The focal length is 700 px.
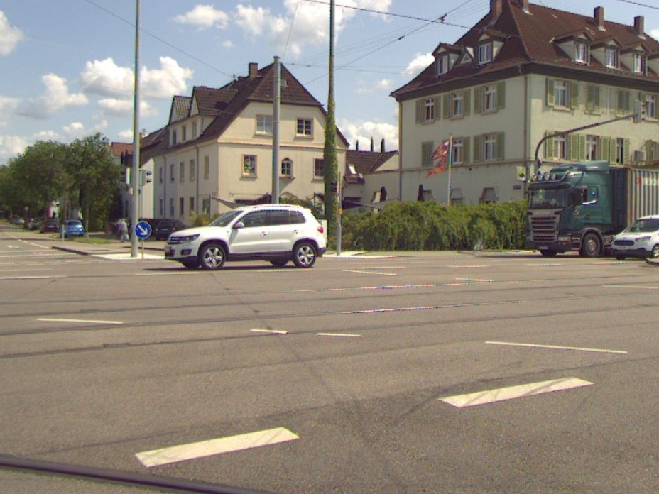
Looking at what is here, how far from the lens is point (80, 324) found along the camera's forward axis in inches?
332

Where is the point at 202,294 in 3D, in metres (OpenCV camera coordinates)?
(-2.12, 0.76, 11.63)

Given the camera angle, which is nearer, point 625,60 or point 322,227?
point 322,227

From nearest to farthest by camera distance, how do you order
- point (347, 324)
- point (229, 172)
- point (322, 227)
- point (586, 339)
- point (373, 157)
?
point (586, 339) → point (347, 324) → point (322, 227) → point (229, 172) → point (373, 157)

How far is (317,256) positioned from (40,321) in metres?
10.9

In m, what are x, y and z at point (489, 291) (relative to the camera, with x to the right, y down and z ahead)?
(2.87, 0.76, 12.64)

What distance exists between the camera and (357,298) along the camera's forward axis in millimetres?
11412

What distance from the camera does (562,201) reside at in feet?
92.9

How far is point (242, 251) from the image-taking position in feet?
59.2

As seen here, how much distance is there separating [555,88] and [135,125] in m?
27.2

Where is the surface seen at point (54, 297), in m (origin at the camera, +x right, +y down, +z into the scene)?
(-4.28, 0.74, 10.88)

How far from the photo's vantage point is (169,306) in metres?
10.2

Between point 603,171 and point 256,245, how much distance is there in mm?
17350

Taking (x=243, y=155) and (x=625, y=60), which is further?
(x=243, y=155)

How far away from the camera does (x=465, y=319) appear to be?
918 centimetres

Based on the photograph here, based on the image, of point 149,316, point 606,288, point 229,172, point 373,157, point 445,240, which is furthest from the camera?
point 373,157

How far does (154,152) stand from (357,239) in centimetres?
4056

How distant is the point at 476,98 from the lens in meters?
44.0

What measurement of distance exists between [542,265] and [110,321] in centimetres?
1325

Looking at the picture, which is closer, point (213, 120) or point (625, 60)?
point (625, 60)

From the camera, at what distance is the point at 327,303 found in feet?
35.0

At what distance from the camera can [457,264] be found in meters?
18.4

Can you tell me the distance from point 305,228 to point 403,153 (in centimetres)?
3304
